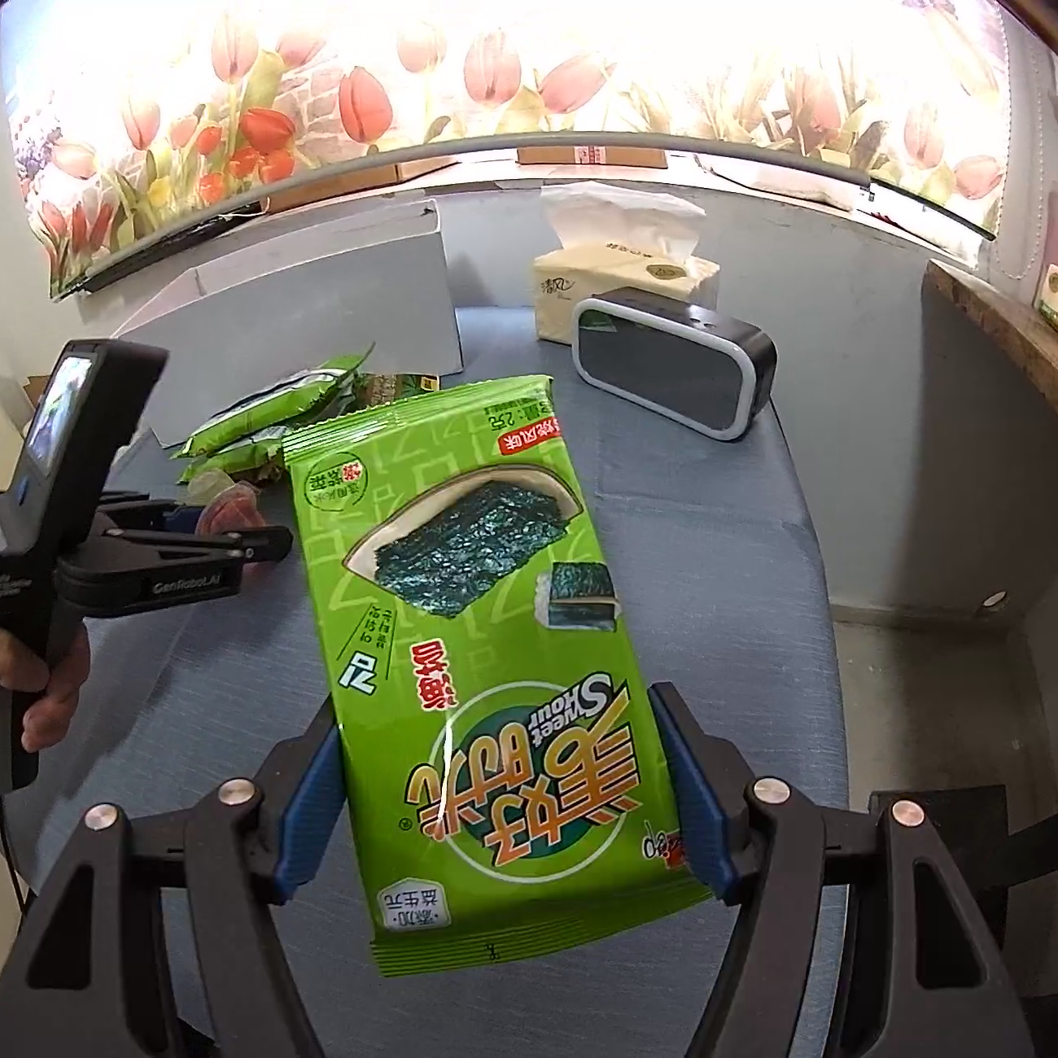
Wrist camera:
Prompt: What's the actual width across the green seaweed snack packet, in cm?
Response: 6.4 cm.

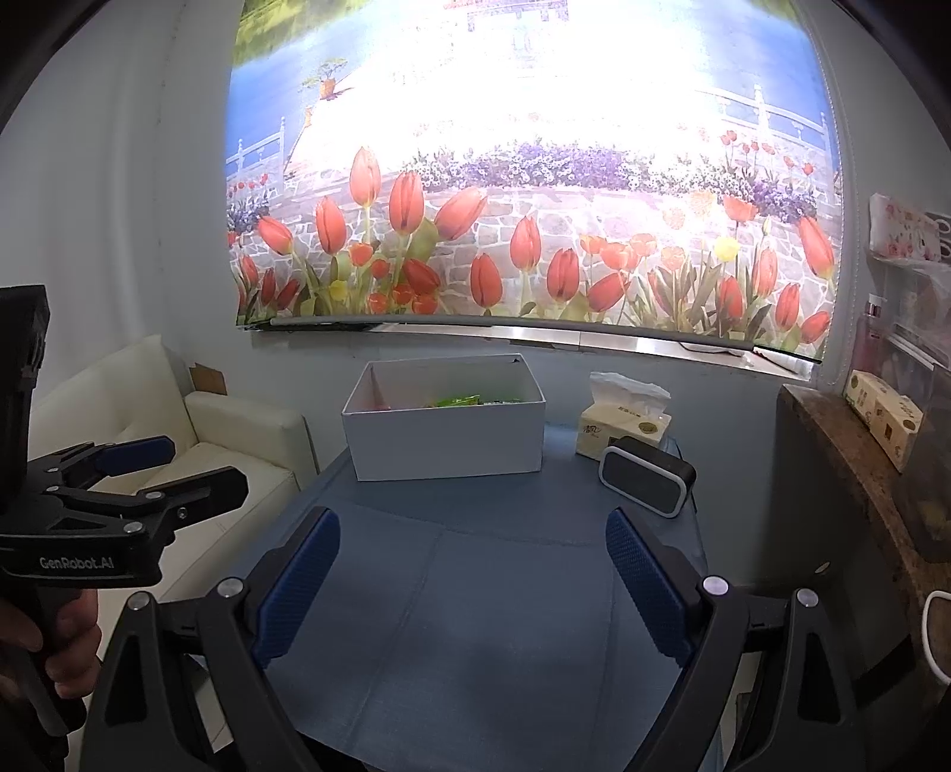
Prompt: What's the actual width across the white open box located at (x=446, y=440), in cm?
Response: 28.3 cm.

